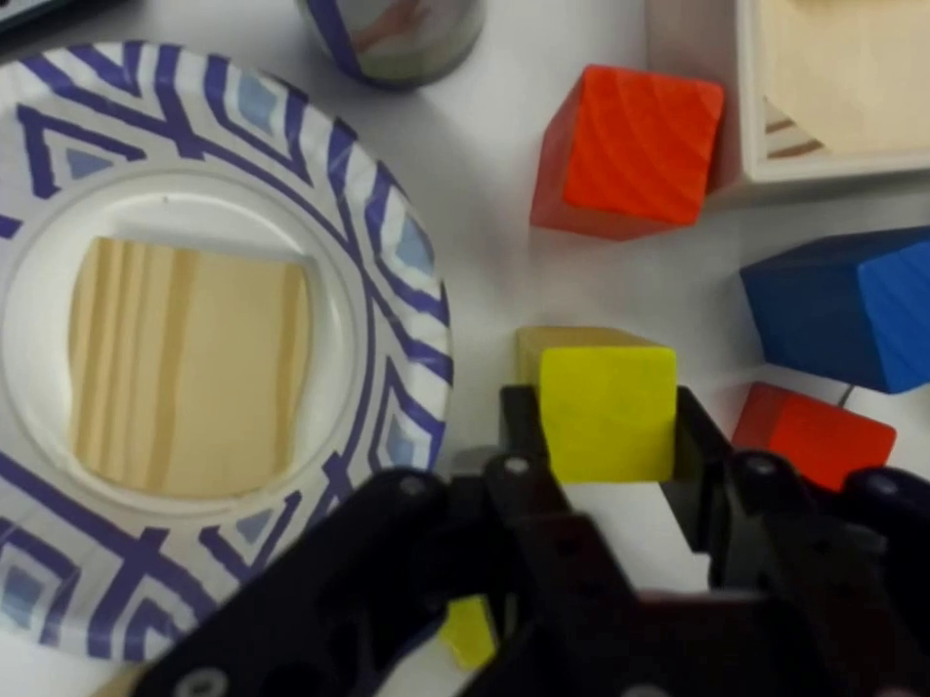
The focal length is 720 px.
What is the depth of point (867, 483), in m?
0.12
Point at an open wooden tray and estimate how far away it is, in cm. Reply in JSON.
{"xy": [867, 166], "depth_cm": 15.5}
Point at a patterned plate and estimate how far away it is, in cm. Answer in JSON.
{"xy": [407, 371], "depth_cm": 17.0}
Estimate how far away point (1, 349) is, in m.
0.19
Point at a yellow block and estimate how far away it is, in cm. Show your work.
Position in the image: (608, 414)
Opposite edges: (539, 405), (675, 405)
Size in the image = 675 - 539 = 136 px
Physical size ≈ 2.9 cm
Depth = focal length * physical size / size in the image = 720 * 2.9 / 136 = 15.4 cm
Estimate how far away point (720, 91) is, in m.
0.16
